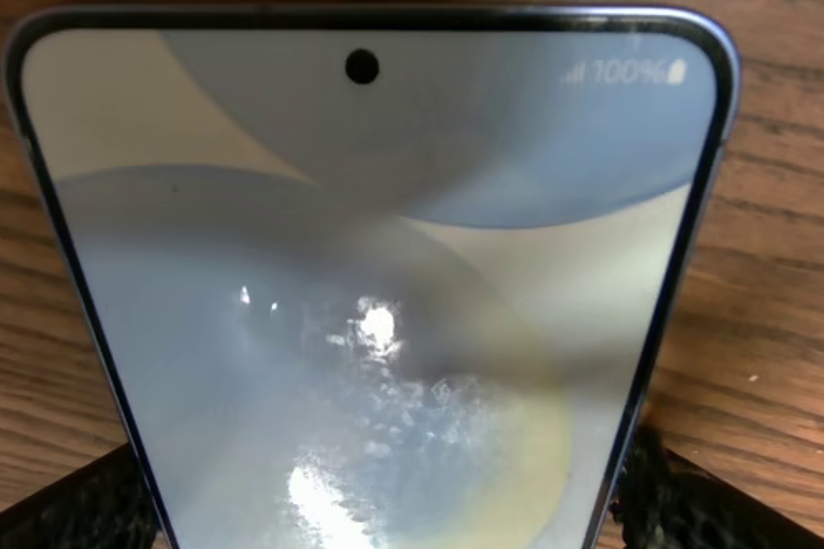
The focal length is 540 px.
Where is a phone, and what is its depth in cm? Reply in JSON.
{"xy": [375, 193], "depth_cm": 6.5}
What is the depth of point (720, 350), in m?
0.08
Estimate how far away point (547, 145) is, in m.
0.06
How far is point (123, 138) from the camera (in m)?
0.06
